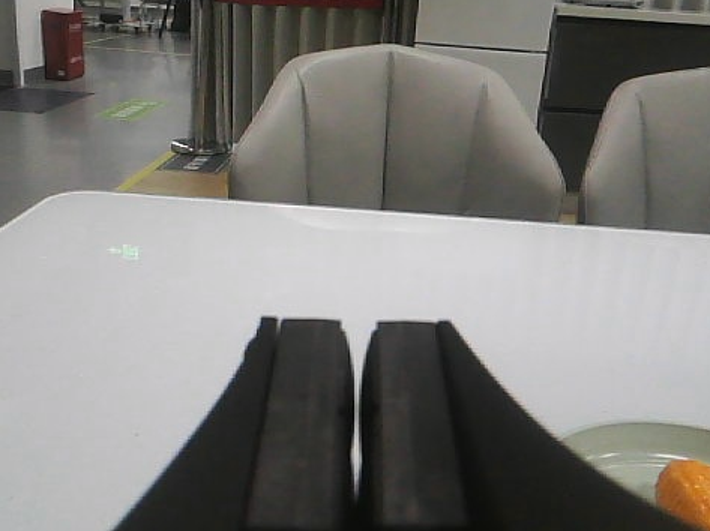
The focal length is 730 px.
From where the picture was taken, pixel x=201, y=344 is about 0.556 meters away.
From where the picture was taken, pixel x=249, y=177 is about 1.014 meters away.
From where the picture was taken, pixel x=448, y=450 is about 0.090 meters away.
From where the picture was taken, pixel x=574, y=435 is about 0.429 meters away.
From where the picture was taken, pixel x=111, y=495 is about 0.404 meters away.
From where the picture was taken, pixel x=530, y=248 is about 0.791 meters away.
